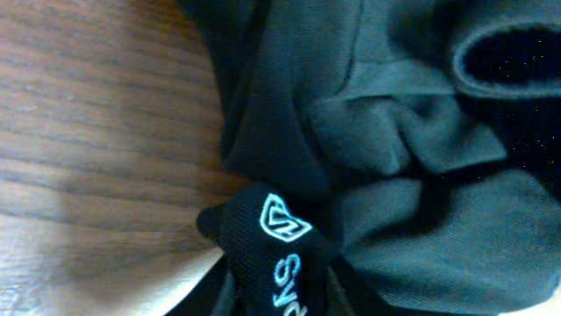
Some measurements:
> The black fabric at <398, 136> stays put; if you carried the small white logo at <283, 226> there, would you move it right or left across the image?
right
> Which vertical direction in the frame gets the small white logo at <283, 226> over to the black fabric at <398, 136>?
up
